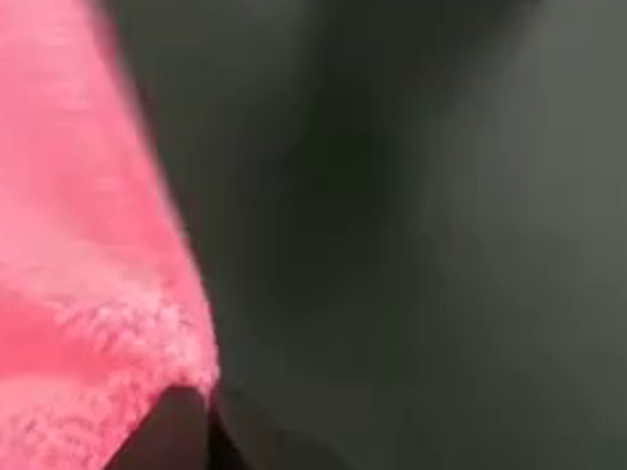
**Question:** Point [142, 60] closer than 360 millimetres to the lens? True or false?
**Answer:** true

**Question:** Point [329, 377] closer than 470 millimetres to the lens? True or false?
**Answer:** true

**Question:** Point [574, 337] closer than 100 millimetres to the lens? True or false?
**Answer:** false

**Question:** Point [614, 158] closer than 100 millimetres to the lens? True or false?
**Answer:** false

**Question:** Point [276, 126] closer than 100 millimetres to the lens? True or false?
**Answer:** false

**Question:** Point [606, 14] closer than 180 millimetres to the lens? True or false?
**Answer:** false

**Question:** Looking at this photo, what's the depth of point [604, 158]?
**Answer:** about 303 millimetres

